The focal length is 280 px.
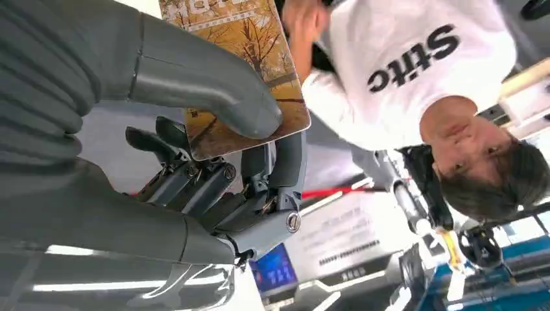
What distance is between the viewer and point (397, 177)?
1.813 meters

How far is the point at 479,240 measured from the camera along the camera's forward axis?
170.3 centimetres

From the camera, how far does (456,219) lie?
1.669 metres
